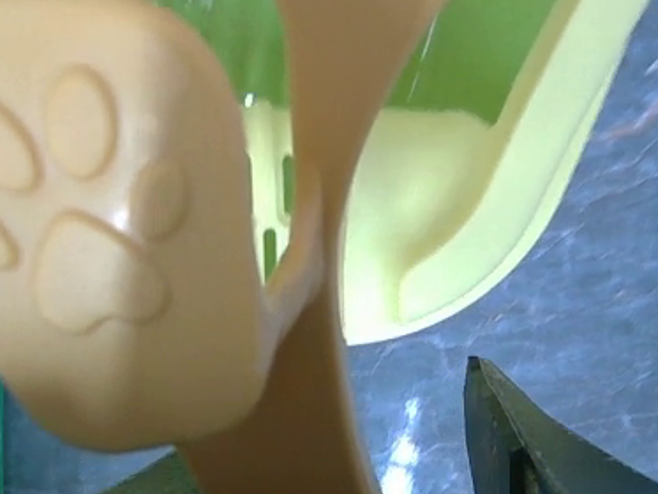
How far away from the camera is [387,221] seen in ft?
0.63

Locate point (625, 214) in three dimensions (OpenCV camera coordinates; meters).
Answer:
(0.141, -0.016, 0.318)

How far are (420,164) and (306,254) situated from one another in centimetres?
12.6

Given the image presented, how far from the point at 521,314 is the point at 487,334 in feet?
0.06

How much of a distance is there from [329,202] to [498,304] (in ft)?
0.89

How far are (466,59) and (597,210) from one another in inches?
6.02

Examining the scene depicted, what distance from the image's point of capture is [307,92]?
7.2cm

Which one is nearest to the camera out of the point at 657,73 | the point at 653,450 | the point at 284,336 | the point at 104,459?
the point at 284,336

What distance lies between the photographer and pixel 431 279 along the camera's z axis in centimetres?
19.3

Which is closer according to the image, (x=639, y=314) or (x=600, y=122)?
(x=600, y=122)

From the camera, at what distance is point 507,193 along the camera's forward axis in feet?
0.60

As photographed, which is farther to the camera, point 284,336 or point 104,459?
point 104,459

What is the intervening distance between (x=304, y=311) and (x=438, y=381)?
28.8cm

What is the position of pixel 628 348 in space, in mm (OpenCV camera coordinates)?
(164, 55, 360)

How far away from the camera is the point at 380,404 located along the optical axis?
34.8cm

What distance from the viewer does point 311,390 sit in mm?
75

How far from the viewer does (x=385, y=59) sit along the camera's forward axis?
7.3cm

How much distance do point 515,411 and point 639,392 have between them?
314mm

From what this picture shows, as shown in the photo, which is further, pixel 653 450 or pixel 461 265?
pixel 653 450

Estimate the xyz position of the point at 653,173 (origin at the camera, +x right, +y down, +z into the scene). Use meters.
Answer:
(0.151, -0.034, 0.309)

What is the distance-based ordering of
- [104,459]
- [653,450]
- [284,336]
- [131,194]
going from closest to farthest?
[131,194] → [284,336] → [104,459] → [653,450]

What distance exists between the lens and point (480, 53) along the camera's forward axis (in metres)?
0.19

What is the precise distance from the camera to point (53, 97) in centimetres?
4.7
